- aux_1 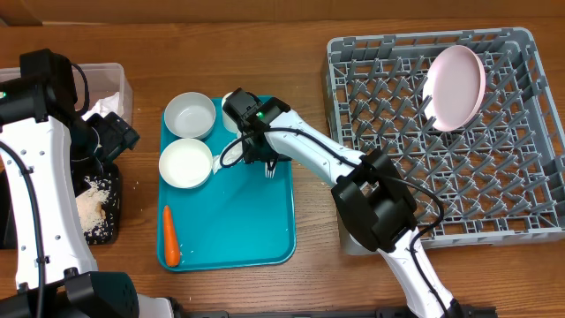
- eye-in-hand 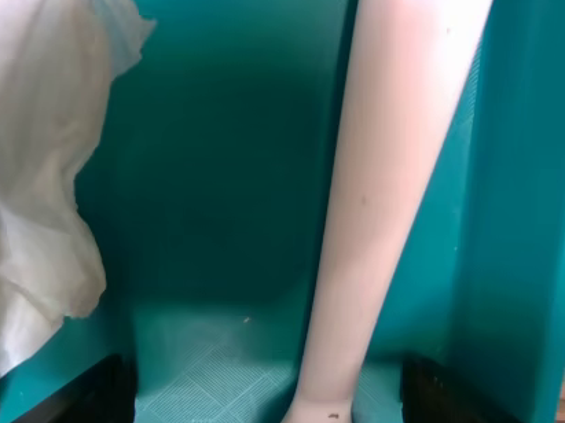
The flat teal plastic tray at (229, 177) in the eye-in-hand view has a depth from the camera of 86 mm.
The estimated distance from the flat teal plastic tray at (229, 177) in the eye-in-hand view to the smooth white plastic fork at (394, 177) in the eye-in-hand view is 31 mm.
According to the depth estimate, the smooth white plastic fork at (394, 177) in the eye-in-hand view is 79 mm from the camera.
